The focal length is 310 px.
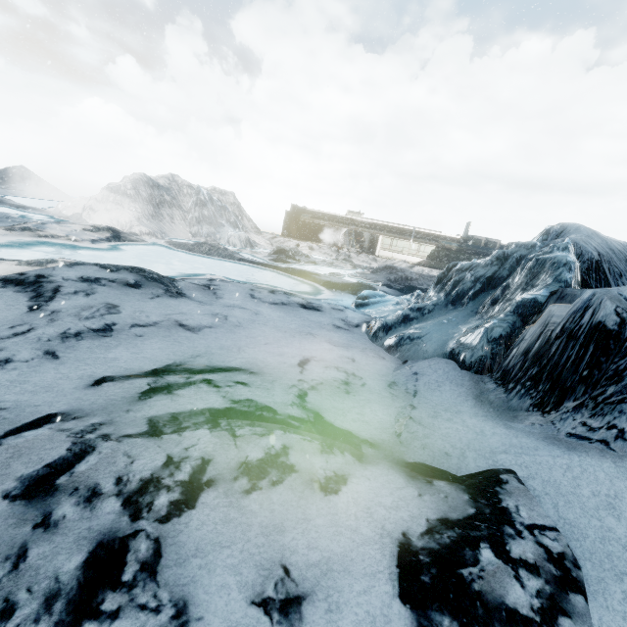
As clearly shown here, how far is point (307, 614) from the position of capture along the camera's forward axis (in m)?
2.65

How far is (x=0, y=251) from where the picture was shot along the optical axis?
47.5 ft

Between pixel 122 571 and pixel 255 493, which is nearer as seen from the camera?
pixel 122 571

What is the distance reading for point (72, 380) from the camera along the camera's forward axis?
5535mm

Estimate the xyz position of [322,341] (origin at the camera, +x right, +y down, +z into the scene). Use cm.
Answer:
(29, 88, 989)

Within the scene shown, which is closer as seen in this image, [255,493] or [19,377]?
[255,493]

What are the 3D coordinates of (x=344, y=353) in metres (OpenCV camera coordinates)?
(0.91, 1.16, 9.20)

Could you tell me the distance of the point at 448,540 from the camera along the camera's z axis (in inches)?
134

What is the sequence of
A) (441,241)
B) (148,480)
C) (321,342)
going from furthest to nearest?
(441,241), (321,342), (148,480)

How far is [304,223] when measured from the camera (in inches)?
1754

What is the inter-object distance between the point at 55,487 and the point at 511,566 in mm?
4753

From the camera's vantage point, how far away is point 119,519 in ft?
9.88

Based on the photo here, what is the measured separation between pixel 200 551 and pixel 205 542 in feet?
0.28

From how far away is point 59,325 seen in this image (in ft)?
23.6

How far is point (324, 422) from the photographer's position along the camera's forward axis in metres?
5.41

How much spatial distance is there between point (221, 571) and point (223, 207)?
38.1 m

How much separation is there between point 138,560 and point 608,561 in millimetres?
4632

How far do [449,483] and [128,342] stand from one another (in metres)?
7.15

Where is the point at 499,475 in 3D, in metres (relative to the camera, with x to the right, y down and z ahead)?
(2.60, 2.27, 4.39)

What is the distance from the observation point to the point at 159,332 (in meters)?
8.18

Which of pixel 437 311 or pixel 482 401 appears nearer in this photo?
pixel 482 401

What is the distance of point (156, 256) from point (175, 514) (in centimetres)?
2035

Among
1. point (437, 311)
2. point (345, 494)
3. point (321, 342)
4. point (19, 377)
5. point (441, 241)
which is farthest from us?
point (441, 241)
